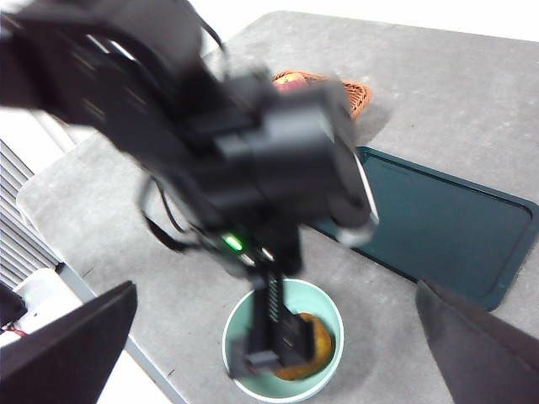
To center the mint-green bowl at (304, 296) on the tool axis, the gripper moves 3.0 cm right and 17.6 cm down.
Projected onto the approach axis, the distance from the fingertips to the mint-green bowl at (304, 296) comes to 24.5 cm.
